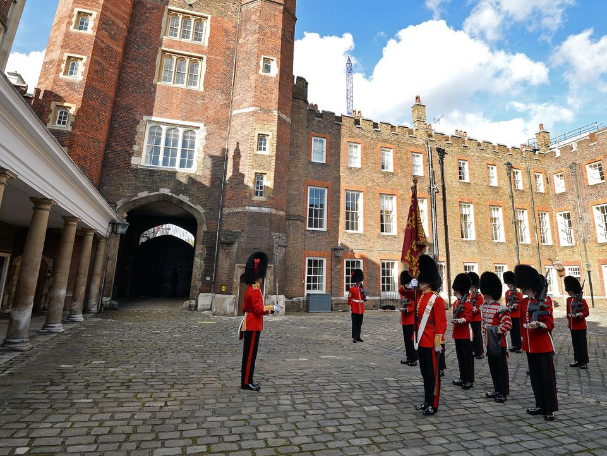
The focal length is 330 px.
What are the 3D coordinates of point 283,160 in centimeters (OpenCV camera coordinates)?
(-105, -383, 1915)

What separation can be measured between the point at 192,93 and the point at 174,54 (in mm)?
2825

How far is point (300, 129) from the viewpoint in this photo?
70.2 ft

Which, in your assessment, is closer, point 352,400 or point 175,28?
point 352,400

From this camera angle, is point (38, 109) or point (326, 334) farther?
point (38, 109)

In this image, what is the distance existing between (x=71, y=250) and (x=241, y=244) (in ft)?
24.5

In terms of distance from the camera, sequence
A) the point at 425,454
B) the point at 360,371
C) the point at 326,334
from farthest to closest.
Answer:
the point at 326,334 > the point at 360,371 > the point at 425,454

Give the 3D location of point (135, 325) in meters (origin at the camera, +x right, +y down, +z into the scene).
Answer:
(-5.95, 3.49, 12.61)

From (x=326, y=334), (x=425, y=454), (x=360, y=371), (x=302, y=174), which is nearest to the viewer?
(x=425, y=454)

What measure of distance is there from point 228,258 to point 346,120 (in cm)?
1253

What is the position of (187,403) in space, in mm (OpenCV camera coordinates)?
(-1572, 2425, 4794)

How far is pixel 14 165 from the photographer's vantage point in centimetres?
670

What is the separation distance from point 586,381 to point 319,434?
5859 millimetres

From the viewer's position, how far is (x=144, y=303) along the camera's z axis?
1963 cm

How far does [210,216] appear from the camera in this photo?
61.3 ft

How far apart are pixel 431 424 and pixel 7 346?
9.03 metres

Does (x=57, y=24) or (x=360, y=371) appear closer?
(x=360, y=371)

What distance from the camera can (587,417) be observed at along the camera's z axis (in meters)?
4.31

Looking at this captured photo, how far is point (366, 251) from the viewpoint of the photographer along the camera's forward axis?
69.5 feet

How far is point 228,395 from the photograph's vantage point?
16.8ft

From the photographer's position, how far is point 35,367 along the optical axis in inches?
260

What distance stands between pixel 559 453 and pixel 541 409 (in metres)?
1.28

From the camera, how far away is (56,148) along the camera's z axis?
790 centimetres
